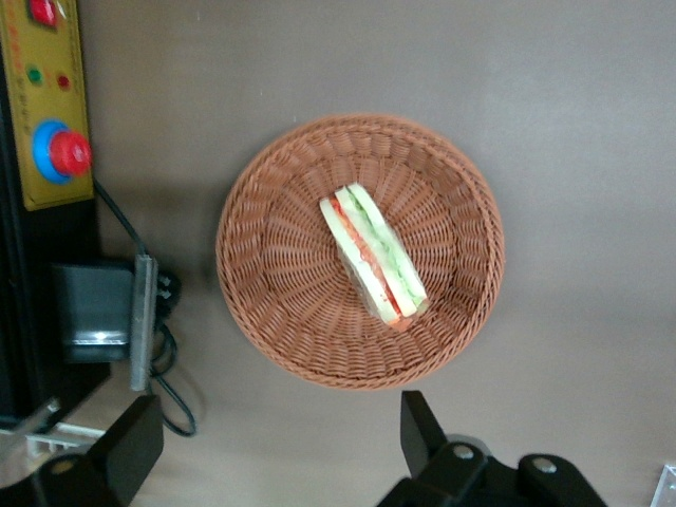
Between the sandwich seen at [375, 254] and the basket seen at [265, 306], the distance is 16 cm.
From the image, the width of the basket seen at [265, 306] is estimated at 29 cm.
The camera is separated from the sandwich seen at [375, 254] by 37 cm.
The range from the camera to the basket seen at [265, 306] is 47 cm.
